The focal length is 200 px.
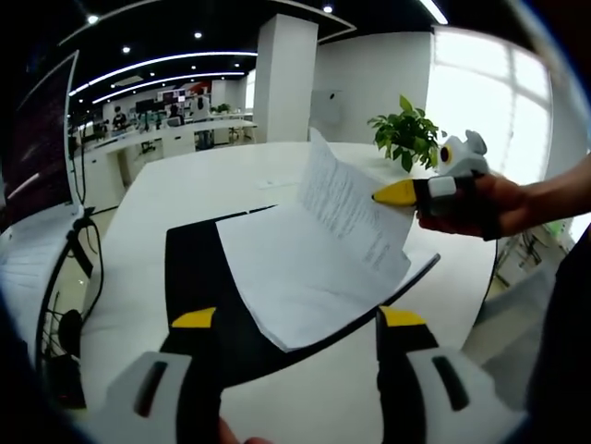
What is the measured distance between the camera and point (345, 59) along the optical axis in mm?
2404

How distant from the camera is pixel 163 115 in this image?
3.63 metres

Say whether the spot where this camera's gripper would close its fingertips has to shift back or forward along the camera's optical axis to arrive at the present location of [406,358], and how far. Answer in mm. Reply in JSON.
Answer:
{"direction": "back", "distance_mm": 60}

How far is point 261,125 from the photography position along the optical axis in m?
2.69

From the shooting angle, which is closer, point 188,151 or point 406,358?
point 406,358

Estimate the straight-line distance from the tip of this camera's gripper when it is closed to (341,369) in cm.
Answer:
12.7

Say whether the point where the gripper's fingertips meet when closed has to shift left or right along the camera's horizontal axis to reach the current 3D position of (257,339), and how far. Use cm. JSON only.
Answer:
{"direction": "left", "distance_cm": 5.1}

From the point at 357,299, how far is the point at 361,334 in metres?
0.05

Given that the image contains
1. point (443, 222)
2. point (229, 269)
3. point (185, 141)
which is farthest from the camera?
point (185, 141)

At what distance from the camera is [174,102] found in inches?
131.48

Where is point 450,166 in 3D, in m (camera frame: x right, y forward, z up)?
(0.204, 0.194, 0.074)

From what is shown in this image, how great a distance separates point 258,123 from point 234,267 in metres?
3.02

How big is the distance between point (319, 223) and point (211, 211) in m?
0.25

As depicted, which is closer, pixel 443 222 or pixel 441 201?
pixel 441 201

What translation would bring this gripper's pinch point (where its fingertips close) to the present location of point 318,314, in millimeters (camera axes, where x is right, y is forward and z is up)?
(22, 111, -59)

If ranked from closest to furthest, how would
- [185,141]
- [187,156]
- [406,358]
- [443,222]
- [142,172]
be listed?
[406,358], [443,222], [142,172], [187,156], [185,141]

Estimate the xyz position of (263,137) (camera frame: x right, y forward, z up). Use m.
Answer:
(-0.523, 2.739, 1.289)

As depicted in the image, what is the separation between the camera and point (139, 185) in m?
0.53

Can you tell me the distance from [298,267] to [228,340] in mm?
151

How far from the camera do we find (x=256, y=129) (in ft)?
9.40

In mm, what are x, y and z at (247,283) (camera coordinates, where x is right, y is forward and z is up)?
(-72, 263, -87)

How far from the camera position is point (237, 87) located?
5871 millimetres

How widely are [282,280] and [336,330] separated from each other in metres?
0.11

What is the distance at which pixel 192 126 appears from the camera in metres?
2.23

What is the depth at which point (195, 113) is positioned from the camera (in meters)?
3.38

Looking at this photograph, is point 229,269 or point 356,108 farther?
point 356,108

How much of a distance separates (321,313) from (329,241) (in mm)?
146
